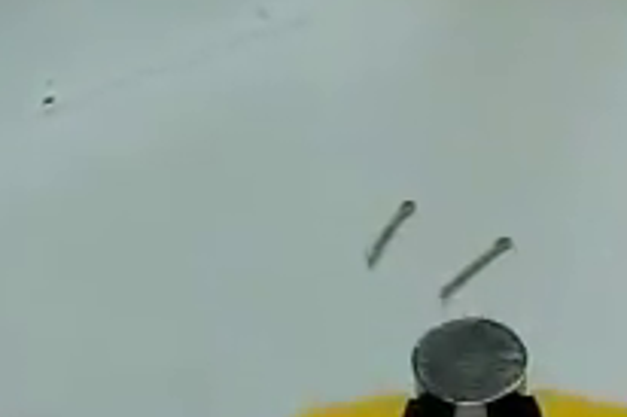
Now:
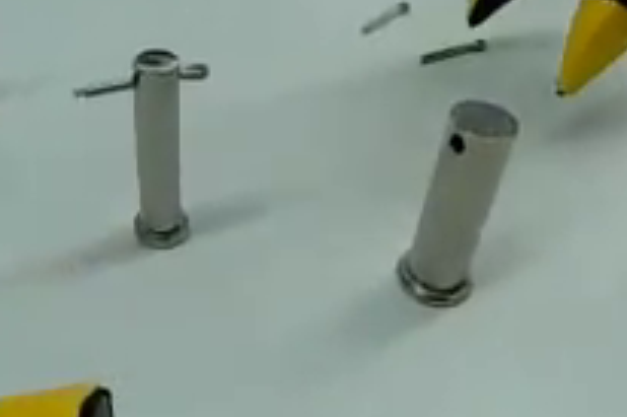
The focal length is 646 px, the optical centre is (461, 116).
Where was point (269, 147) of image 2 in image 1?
out of view
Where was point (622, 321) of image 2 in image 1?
out of view
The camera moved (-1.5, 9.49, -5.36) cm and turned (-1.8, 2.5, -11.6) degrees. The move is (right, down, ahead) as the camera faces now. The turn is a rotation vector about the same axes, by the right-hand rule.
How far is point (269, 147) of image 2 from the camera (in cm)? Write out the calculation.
In image 1: out of view, so can't triangulate
Depth ≈ 24.7 cm
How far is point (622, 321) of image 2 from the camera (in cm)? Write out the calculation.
In image 1: out of view, so can't triangulate
Depth ≈ 21.6 cm
